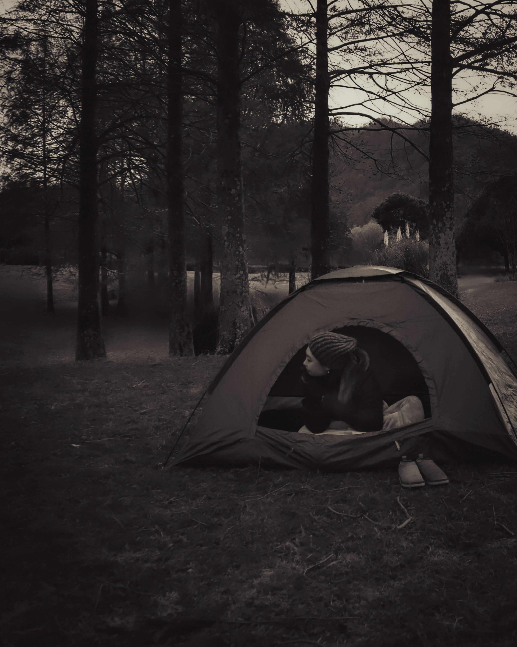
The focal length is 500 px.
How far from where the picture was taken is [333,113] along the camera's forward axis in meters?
9.73

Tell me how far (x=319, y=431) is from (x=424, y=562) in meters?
1.46

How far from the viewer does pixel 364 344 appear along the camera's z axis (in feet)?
17.1

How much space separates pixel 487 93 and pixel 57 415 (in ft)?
27.0

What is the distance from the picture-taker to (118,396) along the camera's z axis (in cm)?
615

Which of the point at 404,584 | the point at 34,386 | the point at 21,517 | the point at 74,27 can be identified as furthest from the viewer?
the point at 74,27

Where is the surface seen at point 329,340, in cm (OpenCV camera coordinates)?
(55, 13, 388)

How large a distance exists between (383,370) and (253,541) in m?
2.71

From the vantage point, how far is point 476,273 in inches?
1127

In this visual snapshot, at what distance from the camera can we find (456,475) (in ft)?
11.7

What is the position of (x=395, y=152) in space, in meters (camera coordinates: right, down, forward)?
(2.98, -3.72, 10.88)

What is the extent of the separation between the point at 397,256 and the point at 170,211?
9.70m

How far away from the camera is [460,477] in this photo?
3520 mm

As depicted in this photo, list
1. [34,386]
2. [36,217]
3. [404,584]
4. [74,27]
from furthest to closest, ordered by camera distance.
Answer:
1. [36,217]
2. [74,27]
3. [34,386]
4. [404,584]

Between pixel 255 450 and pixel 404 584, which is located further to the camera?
pixel 255 450

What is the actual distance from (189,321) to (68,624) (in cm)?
861

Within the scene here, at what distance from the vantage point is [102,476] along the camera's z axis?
3883mm

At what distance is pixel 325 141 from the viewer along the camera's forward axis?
982 centimetres

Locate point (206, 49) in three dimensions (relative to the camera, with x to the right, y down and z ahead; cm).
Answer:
(-96, -505, 924)

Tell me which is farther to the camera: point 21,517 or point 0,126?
point 0,126

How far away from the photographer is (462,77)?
8156 mm

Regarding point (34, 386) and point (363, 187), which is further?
point (363, 187)

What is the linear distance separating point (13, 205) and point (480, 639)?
13155mm
